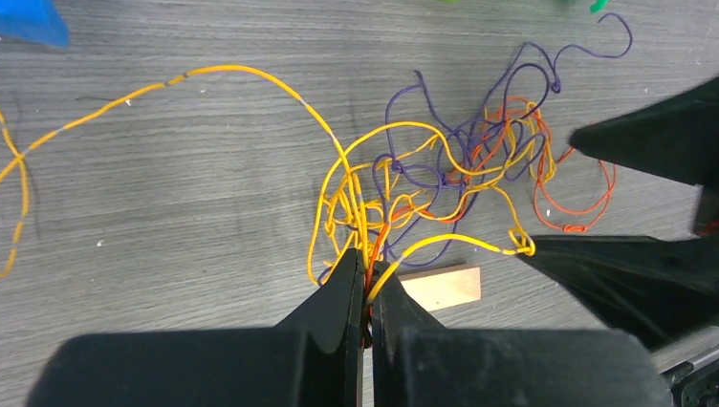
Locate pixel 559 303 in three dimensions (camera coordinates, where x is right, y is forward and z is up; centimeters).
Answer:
(17.3, 34.6, -8.6)

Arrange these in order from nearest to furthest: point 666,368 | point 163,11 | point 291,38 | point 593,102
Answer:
point 163,11
point 291,38
point 593,102
point 666,368

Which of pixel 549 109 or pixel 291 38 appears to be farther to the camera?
pixel 549 109

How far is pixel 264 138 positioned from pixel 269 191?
31 mm

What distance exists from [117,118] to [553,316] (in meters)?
0.34

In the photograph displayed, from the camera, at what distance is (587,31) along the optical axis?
1.151 ft

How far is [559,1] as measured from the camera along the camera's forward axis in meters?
0.34

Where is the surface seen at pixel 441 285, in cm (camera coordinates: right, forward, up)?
(5.6, 27.9, -5.6)

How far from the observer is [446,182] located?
29.5 centimetres

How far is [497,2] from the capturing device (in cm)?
31.0

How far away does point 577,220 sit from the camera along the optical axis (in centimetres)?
35.3

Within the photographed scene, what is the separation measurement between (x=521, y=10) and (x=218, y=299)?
303mm

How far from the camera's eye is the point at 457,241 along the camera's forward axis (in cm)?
30.0

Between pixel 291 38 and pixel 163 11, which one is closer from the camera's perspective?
pixel 163 11

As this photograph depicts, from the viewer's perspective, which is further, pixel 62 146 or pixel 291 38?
pixel 291 38

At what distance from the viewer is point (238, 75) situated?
0.776ft

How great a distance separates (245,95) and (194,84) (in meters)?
0.03

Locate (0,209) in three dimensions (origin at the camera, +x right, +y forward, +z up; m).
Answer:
(-0.165, 0.195, -0.003)

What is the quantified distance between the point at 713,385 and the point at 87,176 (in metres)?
0.62

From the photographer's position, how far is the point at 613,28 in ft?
1.20

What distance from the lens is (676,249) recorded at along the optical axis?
0.16 meters

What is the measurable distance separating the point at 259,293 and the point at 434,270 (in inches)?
4.76

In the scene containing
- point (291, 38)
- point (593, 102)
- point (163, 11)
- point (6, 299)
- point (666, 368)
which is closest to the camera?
point (6, 299)
